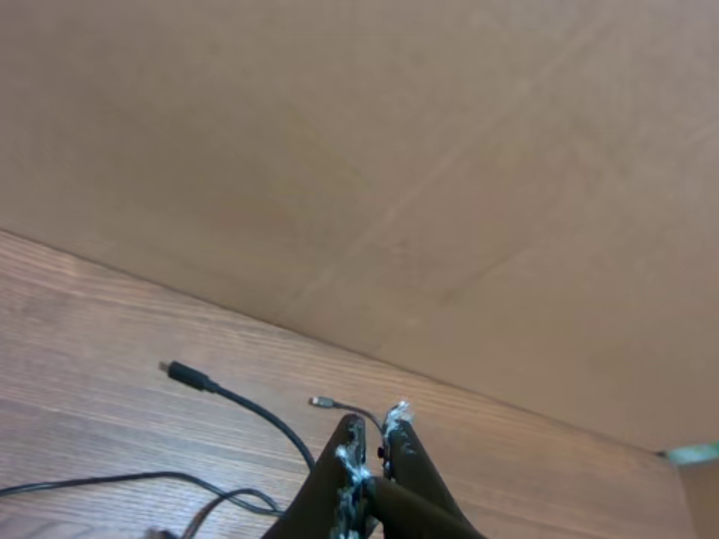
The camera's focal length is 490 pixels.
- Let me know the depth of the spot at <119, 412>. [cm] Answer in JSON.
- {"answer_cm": 50.4}
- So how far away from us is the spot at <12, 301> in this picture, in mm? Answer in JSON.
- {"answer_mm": 504}
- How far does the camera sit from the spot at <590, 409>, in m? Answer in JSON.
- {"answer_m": 0.784}
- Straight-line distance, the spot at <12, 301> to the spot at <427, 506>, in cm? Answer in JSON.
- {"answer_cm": 57.0}
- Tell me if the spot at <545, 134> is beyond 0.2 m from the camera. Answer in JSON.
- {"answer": true}
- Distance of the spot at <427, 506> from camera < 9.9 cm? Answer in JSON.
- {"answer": true}
